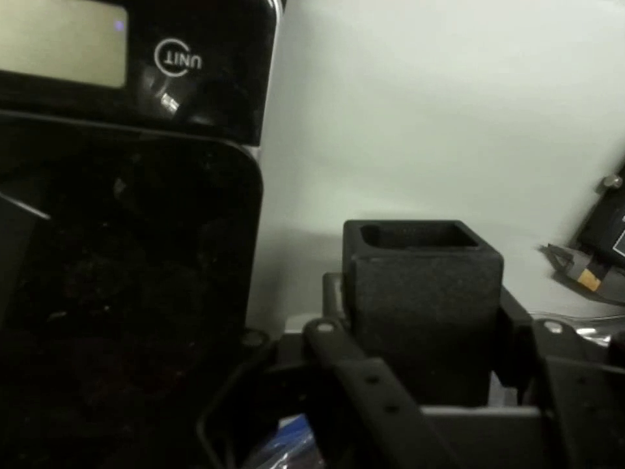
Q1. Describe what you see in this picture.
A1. A black gripper is holding a dark, box-shaped piece with an opening in its top, above a pale surface. To the left is a glossy black device with a small display, which looks like a digital scale. Part of another tool with pointed metal tips shows at the right edge.

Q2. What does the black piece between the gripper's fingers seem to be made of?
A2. It seems to be made of matte black plastic.

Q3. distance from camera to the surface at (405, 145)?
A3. About 19.7 cm.

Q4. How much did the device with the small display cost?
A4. Can't tell from the photo.

